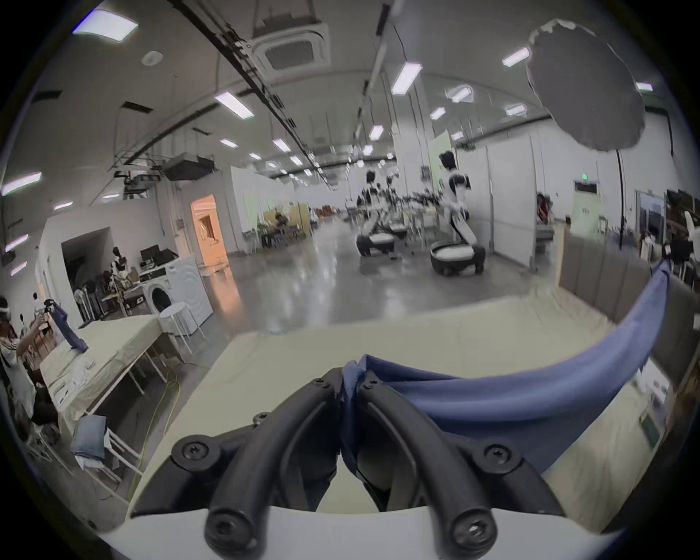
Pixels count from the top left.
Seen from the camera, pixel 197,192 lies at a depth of 18.7 ft.
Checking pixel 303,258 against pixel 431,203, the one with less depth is pixel 431,203.
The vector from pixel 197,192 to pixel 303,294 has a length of 21.8 ft.
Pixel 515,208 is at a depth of 7.4 ft.
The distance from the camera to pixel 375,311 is 6.6 ft.
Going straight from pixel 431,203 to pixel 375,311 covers 5.1 ft.
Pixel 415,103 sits 14.6 ft from the camera.
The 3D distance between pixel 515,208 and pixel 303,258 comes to 14.0 ft.
